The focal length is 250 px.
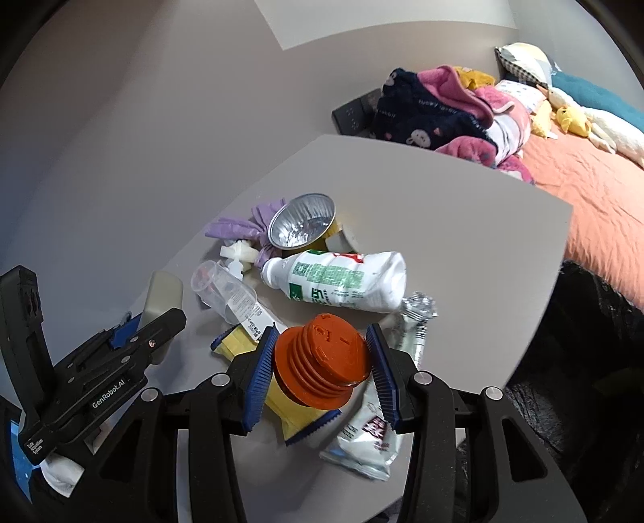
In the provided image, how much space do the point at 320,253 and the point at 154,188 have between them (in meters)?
0.335

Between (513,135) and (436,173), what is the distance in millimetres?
500

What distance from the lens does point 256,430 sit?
179mm

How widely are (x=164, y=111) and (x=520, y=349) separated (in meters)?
0.541

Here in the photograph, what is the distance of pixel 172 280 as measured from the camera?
186mm

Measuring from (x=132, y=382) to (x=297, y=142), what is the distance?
500mm

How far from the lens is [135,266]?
0.372m

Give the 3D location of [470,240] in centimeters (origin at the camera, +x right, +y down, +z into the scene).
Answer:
(14.4, -3.0, 21.0)

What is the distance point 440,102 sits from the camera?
36.9 cm

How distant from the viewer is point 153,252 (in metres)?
0.387

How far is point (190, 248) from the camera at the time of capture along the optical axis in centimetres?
41.1

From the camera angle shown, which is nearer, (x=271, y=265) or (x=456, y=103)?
(x=271, y=265)

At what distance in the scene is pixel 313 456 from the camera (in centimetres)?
15.1

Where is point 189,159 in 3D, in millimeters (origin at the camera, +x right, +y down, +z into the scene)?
(-234, -195, 352)

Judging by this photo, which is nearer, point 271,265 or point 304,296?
point 304,296

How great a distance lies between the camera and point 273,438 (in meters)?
0.170

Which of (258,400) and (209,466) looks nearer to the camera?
(209,466)

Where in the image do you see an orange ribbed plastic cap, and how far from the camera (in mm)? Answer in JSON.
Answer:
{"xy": [322, 358], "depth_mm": 93}
